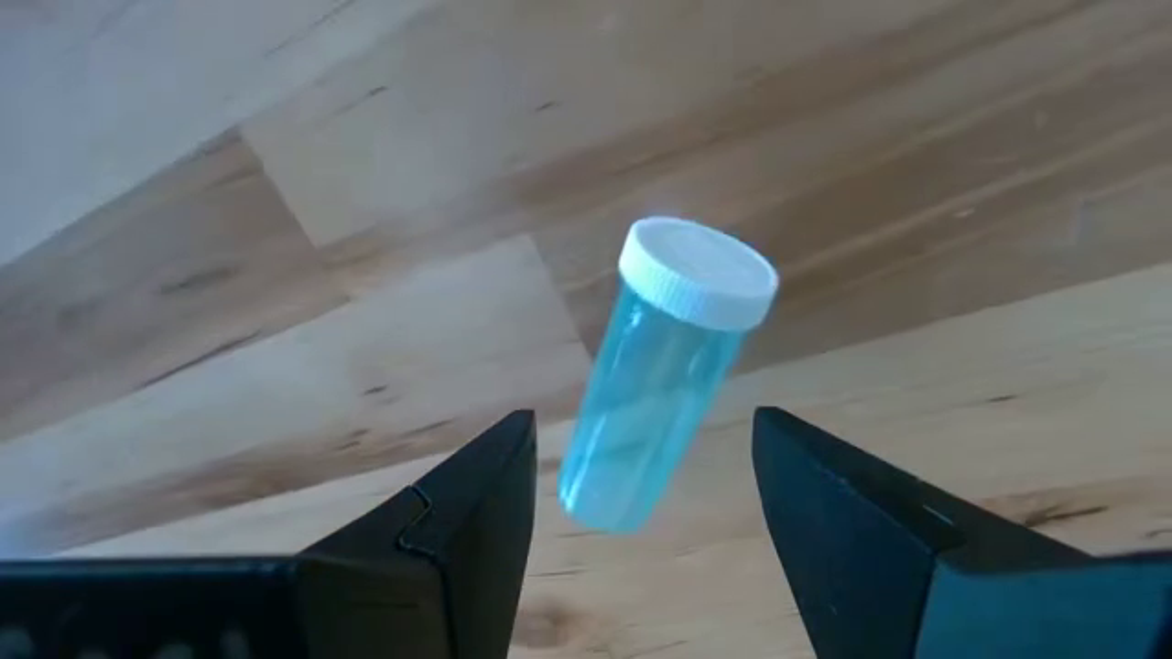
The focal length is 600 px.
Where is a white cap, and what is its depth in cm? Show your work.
Position in the image: (693, 271)
Edges: (625, 245), (769, 303)
Size in pixels = √((769 - 625)² + (303 - 245)²) = 155 px
Real size ≈ 2.5 cm
Distance = focal length · real size / size in pixels = 600 · 2.5 / 155 = 9.7 cm
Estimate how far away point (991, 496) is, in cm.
12.3
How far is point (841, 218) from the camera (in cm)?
10.5
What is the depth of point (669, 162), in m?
0.107
